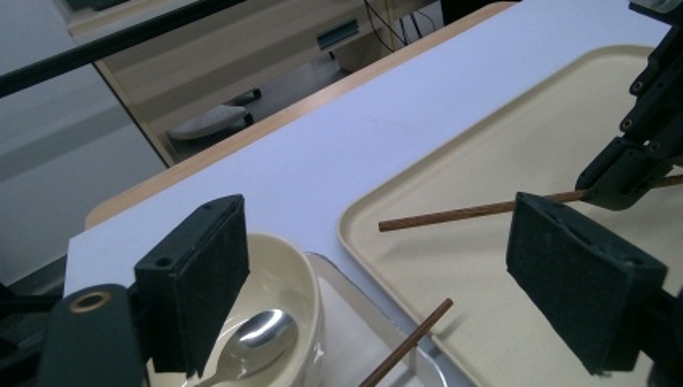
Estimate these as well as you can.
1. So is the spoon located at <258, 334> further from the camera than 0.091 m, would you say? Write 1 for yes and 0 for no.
1
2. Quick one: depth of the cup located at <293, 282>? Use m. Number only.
0.208
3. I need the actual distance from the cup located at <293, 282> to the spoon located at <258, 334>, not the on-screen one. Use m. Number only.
0.035
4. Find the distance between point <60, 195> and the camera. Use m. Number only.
1.206
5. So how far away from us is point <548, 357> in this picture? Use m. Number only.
0.177
